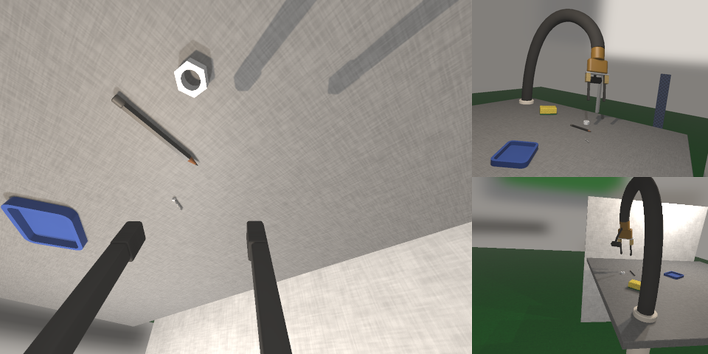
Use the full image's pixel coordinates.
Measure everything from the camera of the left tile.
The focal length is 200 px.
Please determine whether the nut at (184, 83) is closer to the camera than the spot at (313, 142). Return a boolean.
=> True
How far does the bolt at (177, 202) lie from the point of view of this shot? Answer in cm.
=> About 29.5 cm.
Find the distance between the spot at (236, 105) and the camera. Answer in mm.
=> About 197 mm.
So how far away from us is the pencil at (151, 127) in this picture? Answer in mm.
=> About 208 mm.
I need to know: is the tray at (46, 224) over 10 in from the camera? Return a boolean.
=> True
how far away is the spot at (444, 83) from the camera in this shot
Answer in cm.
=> About 17.8 cm.
